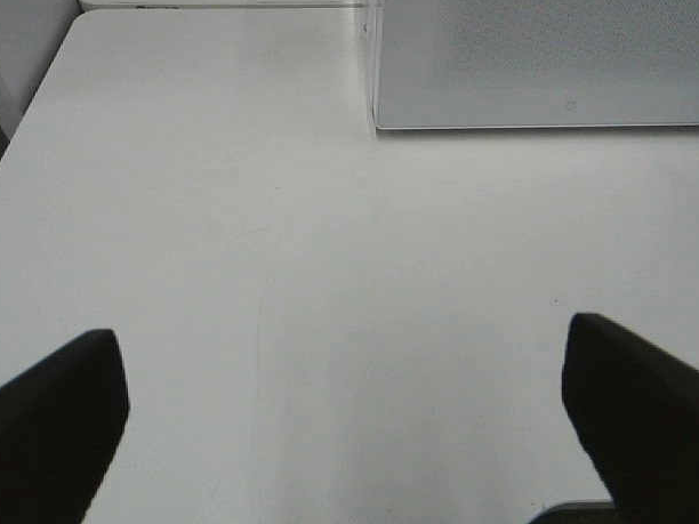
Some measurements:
Relative to the camera, the point at (615, 85) sits at a depth of 49.8 cm.
The vector from the point at (128, 14) to the point at (663, 498) has a length of 75.7 cm.
From the look of it, the point at (663, 498) is 9.2 cm from the camera.
